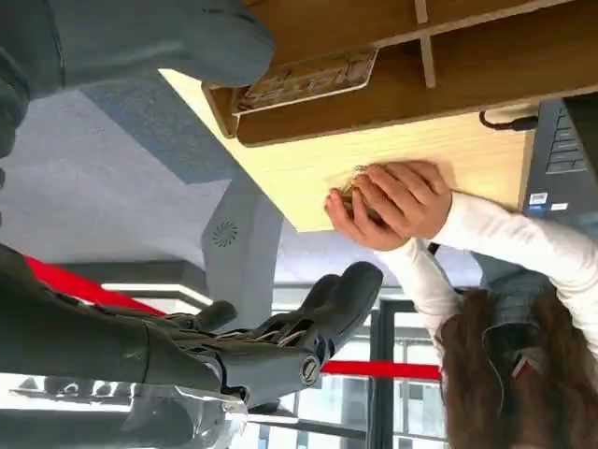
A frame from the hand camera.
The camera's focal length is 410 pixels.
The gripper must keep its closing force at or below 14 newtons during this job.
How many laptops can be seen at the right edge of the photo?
There is one laptop partly in view.

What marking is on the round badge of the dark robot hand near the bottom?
A pale slanted line

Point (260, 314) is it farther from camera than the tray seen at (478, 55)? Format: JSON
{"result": true}

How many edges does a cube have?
Twelve

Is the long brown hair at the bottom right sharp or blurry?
Blurry

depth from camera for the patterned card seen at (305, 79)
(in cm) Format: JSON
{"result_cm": 16.5}

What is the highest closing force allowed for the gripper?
14 newtons

